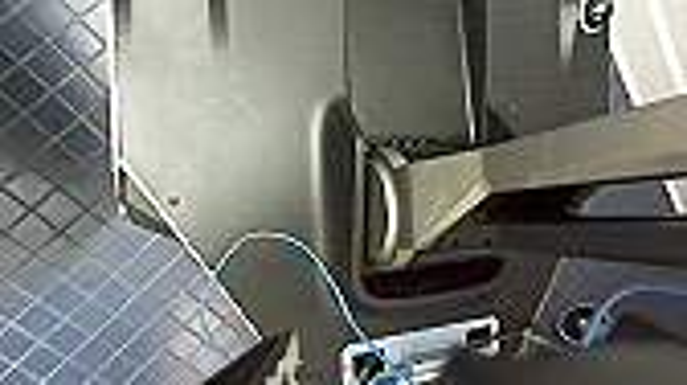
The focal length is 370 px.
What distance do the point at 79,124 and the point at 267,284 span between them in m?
0.433

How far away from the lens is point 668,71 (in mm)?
859

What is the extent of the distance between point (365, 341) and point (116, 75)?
1.222 ft

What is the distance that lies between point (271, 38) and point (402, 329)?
14.06 inches

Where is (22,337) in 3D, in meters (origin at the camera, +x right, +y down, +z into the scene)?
(-0.518, 0.222, 0.597)

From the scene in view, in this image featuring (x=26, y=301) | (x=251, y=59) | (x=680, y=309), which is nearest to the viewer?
(x=251, y=59)

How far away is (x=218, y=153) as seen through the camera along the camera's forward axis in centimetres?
35.6

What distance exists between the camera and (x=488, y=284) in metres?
0.441

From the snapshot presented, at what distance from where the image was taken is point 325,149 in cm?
37.8

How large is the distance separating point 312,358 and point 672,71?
1.045 metres

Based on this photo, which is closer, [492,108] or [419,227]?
[419,227]

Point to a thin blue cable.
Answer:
(263, 235)

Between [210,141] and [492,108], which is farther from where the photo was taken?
[492,108]

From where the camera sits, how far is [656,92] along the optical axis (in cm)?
90.9

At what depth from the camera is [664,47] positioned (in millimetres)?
833

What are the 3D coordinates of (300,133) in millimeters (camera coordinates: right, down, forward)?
(-39, -72, 377)

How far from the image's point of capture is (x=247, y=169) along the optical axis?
1.197 ft

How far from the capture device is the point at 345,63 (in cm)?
39.4
